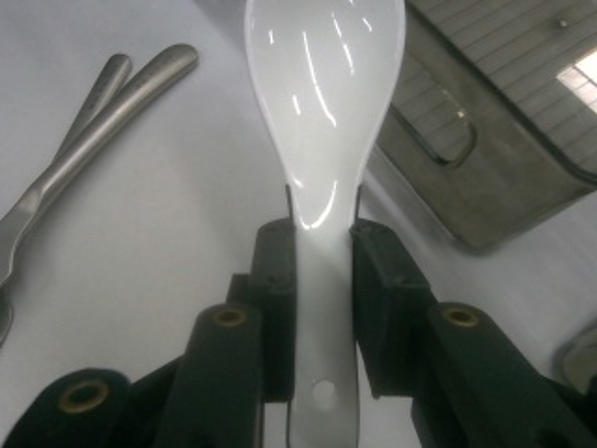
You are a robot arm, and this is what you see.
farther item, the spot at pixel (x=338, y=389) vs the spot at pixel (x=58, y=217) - the spot at pixel (x=58, y=217)
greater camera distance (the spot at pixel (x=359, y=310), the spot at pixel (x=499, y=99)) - the spot at pixel (x=499, y=99)
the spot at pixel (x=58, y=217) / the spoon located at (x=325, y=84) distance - 15.0 centimetres
